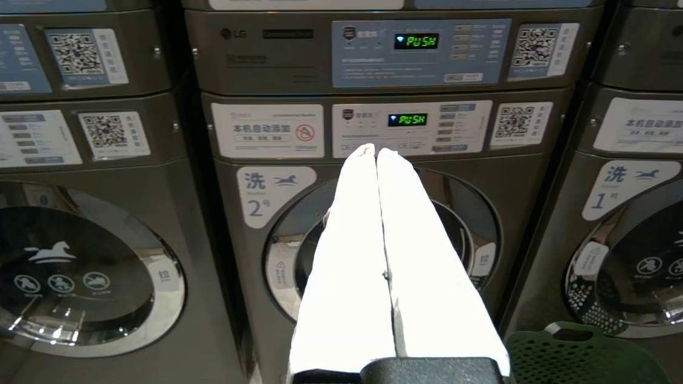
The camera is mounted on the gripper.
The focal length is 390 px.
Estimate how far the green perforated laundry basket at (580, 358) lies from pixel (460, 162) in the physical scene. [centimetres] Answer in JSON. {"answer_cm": 76.4}
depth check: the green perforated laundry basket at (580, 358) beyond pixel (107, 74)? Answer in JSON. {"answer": true}
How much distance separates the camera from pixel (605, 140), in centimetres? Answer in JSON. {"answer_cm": 74.2}
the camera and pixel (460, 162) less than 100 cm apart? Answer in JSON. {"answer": true}
